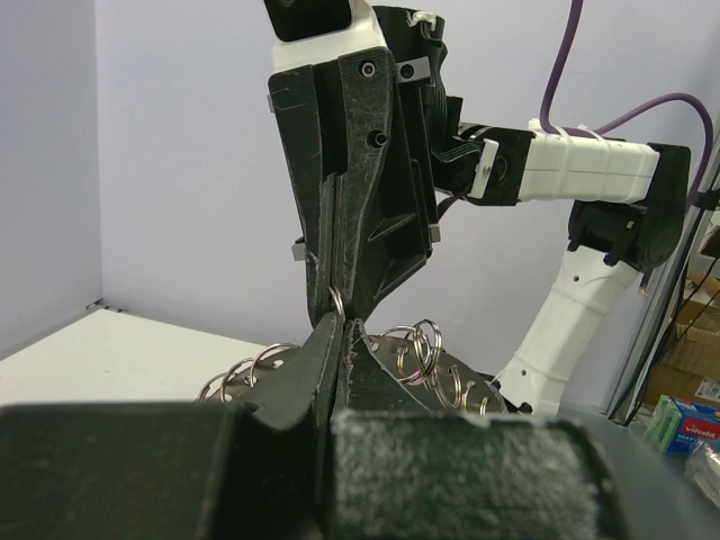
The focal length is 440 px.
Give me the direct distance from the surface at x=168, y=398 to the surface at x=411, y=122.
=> 58.6 centimetres
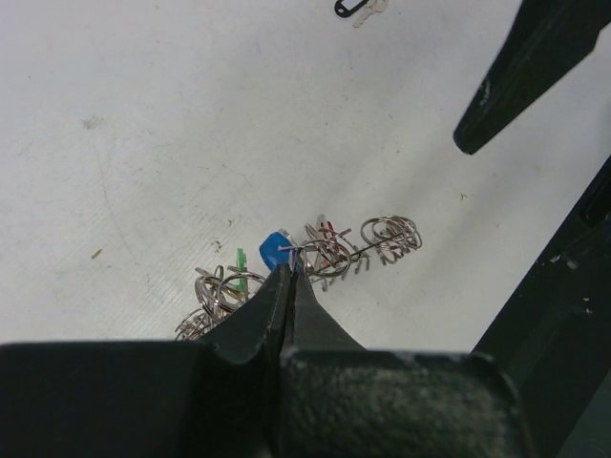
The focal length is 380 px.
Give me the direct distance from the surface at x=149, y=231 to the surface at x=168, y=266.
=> 3.9 centimetres
